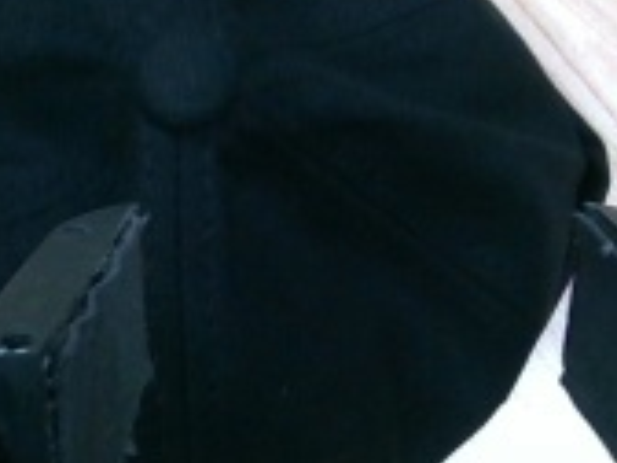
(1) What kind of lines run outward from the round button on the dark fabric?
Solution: Stitched seams
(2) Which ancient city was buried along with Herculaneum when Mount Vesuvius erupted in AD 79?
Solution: Pompeii was buried in that eruption.
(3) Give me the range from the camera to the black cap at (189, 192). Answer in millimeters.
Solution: Around 124 millimetres.
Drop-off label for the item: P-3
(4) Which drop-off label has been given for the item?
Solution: The item's drop-off label is P-3.
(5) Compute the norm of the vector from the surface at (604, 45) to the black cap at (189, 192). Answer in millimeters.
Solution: Around 180 millimetres.
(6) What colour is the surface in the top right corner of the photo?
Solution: It is a pale, whitish beige.
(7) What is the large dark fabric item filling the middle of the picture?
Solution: A black cap
